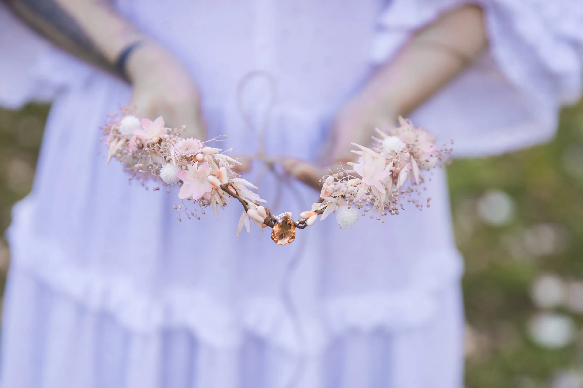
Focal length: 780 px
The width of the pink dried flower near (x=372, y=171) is two centimetres.
